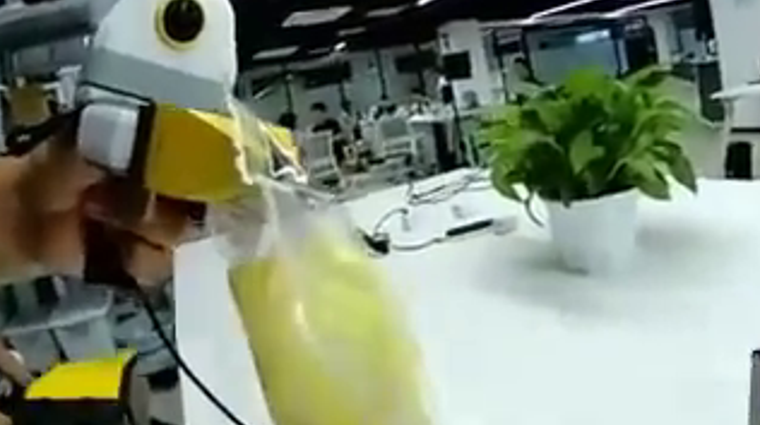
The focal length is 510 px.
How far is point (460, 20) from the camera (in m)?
6.192
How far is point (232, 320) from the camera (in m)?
0.817
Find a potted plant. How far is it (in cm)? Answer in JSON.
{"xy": [592, 145], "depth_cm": 70.7}
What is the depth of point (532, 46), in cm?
579.9
